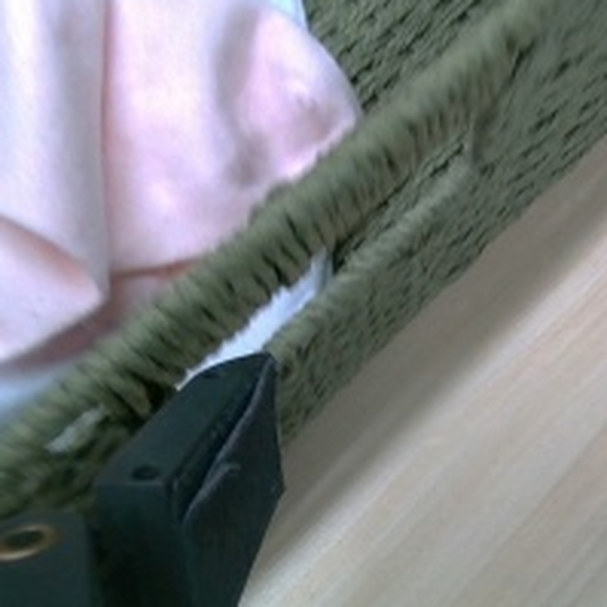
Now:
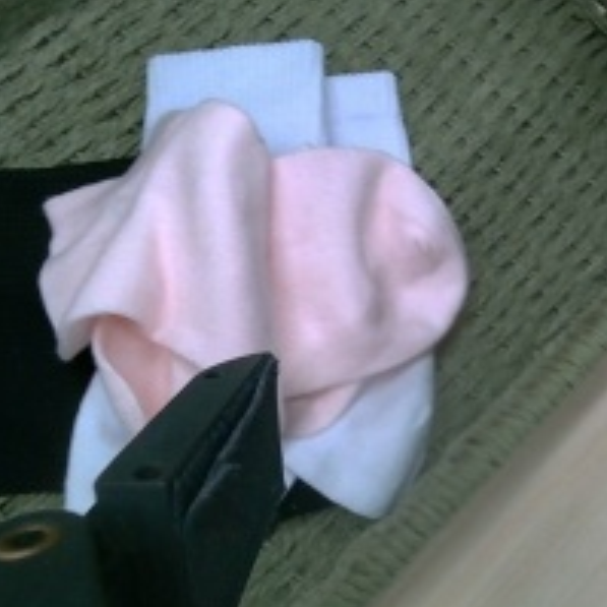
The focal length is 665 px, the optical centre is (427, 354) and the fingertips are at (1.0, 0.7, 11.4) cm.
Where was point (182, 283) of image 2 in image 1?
out of view
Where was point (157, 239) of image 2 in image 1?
out of view
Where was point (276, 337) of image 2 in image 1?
[115, 199]
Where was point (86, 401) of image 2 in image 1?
out of view
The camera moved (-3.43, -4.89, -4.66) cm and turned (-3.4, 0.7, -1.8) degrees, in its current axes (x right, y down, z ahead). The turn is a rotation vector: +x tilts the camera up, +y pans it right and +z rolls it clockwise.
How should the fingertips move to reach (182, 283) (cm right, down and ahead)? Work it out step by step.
In image 1: out of view, so can't triangulate
Estimated depth ≈ 20.3 cm
Right of the camera = (x − centre x) × depth / focal length = (182 − 427) × 20.3 / 665 = -7.5 cm
Down from the camera = (y − centre y) × depth / focal length = (283 − 354) × 20.3 / 665 = -2.2 cm
Offset = (right, down, depth) − fingertips = (-7.5, -2.2, 20.3) − (1.0, 0.7, 11.4) = (-8.5, -2.9, 8.9) cm
If I closed now, would that point be between the fingertips? no
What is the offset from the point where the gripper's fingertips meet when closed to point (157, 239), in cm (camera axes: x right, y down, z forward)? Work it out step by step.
In image 1: out of view, so can't triangulate
Estimated depth ≈ 20.6 cm
Right of the camera = (x − centre x) × depth / focal length = (157 − 427) × 20.6 / 665 = -8.4 cm
Down from the camera = (y − centre y) × depth / focal length = (239 − 354) × 20.6 / 665 = -3.6 cm
Offset = (right, down, depth) − fingertips = (-8.4, -3.6, 20.6) − (1.0, 0.7, 11.4) = (-9.4, -4.3, 9.2) cm
If I closed now, would that point be between the fingertips? no
